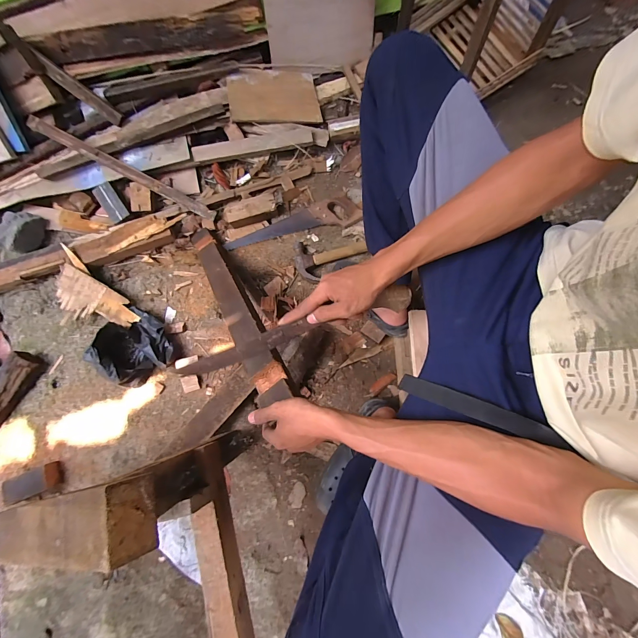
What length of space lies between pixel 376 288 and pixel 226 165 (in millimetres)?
724

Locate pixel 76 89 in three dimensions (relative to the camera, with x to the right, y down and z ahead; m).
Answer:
(-0.630, -0.596, 0.779)

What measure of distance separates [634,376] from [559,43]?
1.396 m

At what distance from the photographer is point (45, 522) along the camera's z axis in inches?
11.13

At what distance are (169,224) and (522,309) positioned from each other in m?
0.834

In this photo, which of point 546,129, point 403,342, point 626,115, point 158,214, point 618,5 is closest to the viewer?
point 626,115

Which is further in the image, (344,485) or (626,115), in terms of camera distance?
(344,485)

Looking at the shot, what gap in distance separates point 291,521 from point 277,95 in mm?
1144

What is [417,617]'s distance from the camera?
0.275 m

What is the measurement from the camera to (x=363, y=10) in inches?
36.00

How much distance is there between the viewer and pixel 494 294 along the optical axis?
39.1 cm

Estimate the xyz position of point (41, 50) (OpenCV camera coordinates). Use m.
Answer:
(-0.693, -0.671, 0.749)

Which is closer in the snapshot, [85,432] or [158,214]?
[85,432]

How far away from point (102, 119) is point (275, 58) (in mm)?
520

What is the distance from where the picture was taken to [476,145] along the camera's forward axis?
1.347ft

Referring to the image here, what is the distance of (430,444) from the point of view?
33.4cm

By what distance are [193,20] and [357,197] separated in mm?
625

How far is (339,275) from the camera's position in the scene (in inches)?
16.20

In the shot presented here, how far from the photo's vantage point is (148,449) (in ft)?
2.361

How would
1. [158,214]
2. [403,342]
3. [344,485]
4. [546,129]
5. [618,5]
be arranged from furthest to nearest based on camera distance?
1. [618,5]
2. [546,129]
3. [158,214]
4. [403,342]
5. [344,485]

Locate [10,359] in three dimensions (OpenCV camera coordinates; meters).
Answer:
(-0.742, 0.098, 0.721)

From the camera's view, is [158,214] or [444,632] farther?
[158,214]

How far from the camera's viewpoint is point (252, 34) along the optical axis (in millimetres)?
852
